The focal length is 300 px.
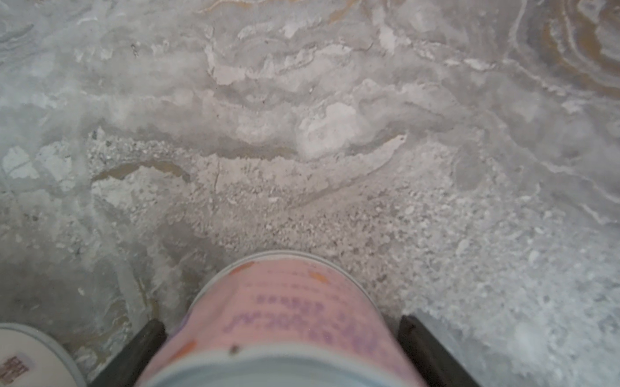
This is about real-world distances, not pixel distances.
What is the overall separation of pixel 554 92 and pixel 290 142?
0.299 ft

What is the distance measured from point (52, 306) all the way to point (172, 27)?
0.369 ft

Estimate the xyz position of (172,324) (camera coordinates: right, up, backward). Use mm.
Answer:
(-52, -45, -108)

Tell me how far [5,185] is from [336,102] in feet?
0.45

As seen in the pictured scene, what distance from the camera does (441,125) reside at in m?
0.11

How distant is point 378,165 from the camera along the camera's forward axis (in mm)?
108

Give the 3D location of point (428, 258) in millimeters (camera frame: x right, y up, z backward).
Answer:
(40, -20, -110)

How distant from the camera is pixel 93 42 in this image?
4.13 inches

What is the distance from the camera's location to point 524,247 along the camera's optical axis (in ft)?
0.36

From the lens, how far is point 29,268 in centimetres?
10.7

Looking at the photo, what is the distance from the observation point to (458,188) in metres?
0.11

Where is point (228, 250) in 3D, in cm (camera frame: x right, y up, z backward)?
(-3.1, -1.9, -10.8)

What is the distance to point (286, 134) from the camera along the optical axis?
10.8cm

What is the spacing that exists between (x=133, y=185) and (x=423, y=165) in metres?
0.11

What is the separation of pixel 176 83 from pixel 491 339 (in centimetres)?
14.0

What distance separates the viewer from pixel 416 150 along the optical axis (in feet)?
0.36

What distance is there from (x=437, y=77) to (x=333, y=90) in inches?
1.44

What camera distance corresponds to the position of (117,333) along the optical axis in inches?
4.26
